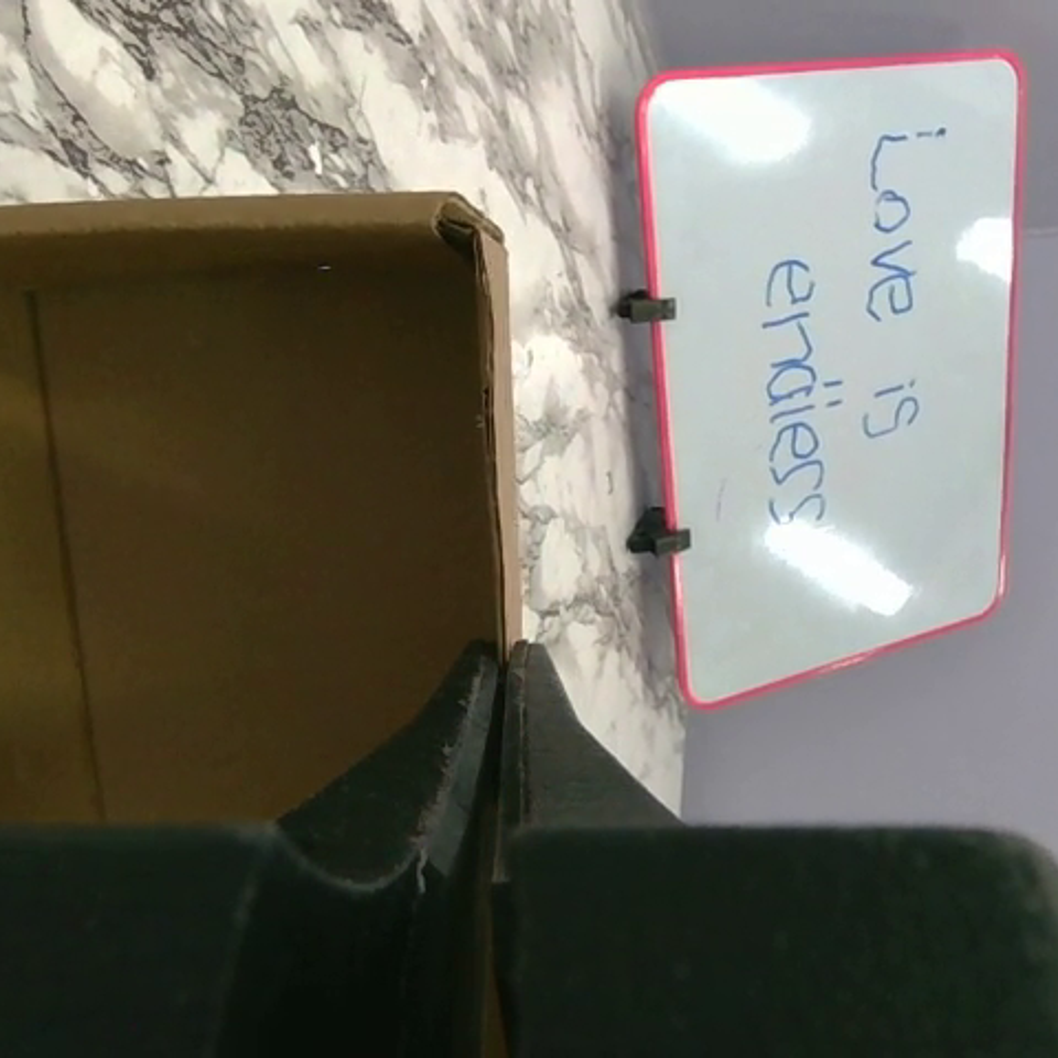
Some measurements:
If the cardboard @ (x=65, y=483) is the reference, is the whiteboard @ (x=832, y=170) closer to the camera or farther away?
Answer: farther
Is the cardboard @ (x=65, y=483) to the left or right of the whiteboard @ (x=832, y=170) in the image?
Answer: left
When the whiteboard @ (x=832, y=170) is moved to the cardboard @ (x=65, y=483), is the motion up or down in the image?
Answer: down
